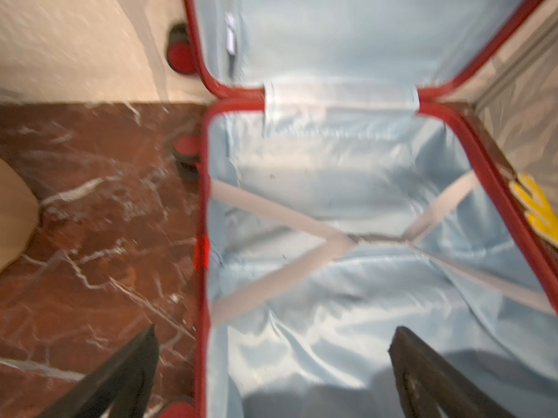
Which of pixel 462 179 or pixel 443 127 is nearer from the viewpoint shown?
pixel 462 179

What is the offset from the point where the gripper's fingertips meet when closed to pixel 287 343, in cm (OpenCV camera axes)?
(1.4, 12.0, 22.2)

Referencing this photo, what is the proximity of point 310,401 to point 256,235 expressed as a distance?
0.21 metres

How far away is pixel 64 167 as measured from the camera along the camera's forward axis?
1.224 feet

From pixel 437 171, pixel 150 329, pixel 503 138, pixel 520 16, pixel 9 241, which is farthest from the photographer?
pixel 503 138

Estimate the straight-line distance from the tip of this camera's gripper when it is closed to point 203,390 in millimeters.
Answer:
153

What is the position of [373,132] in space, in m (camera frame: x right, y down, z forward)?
(0.164, -0.125, 0.413)

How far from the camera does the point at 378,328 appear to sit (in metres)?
0.34

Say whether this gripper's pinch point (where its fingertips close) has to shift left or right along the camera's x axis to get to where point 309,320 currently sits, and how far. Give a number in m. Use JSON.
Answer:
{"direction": "right", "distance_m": 0.044}

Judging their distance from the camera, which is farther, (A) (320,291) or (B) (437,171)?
(B) (437,171)

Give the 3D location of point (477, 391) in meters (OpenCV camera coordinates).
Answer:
(0.053, 0.046, 0.065)

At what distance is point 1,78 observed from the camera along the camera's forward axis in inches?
15.23

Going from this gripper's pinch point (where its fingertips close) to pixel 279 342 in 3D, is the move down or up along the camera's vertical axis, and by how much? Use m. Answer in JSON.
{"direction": "down", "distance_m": 0.119}

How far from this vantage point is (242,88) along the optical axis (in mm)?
344

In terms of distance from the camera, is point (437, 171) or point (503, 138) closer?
point (437, 171)

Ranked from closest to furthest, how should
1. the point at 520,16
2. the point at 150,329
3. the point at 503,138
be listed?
the point at 150,329
the point at 520,16
the point at 503,138

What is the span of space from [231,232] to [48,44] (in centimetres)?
41.3

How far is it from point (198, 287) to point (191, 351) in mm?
129

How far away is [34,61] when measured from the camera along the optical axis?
382 millimetres

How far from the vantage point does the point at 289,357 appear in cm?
31.1

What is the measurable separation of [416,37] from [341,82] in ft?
0.34

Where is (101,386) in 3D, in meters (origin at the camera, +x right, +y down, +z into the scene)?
(-0.051, 0.047, 0.066)

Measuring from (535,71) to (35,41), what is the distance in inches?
39.31

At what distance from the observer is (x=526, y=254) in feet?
1.03

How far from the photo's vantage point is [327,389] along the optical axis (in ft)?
1.00

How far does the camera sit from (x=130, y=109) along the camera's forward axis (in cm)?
44.3

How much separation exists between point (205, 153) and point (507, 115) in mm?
770
